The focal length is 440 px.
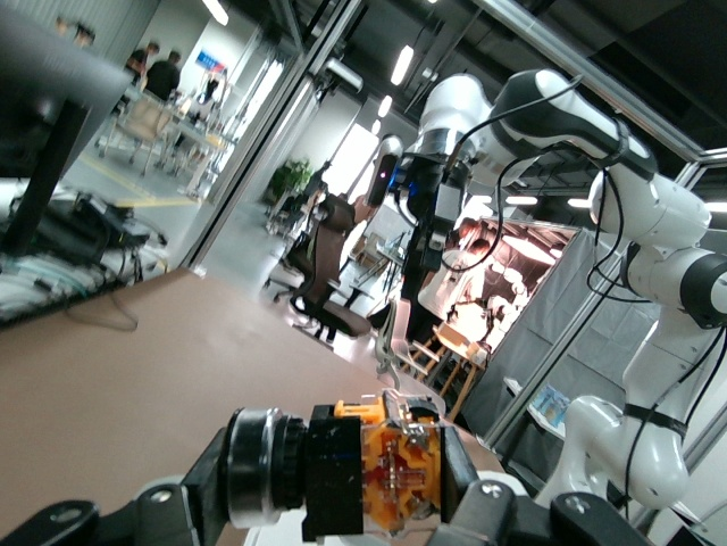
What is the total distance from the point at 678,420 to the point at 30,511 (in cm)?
91.2

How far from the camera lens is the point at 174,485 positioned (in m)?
0.12

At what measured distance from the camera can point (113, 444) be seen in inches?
23.84

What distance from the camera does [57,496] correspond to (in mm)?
495

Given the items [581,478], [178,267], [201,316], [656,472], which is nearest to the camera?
[656,472]

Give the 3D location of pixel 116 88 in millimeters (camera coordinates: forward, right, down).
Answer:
(1037, -596, -451)

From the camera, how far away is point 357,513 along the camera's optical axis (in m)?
0.13

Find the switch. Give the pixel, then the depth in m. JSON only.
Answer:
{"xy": [364, 472], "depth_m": 0.130}

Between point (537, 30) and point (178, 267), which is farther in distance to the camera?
point (178, 267)

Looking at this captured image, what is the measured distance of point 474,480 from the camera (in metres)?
0.12

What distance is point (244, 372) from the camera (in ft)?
3.33

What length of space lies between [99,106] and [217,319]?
583 mm

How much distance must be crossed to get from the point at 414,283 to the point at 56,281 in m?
0.73

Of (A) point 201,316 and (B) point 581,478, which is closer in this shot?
(B) point 581,478

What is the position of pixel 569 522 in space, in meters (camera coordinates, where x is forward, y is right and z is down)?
(0.096, 0.045, 0.054)

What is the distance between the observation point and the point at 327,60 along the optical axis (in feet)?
4.18

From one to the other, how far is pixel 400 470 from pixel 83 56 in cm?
105.1

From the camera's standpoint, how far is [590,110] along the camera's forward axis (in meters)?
0.58
